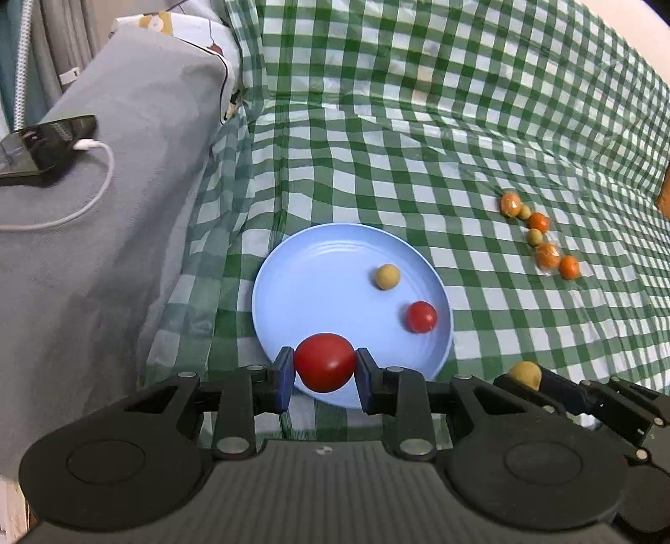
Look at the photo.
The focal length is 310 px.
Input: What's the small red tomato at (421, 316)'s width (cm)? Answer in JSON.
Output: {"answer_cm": 3.4}
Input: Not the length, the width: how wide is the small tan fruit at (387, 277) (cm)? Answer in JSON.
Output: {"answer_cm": 3.0}
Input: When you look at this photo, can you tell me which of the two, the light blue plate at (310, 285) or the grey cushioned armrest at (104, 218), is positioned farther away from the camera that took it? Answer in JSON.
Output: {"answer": "light blue plate"}
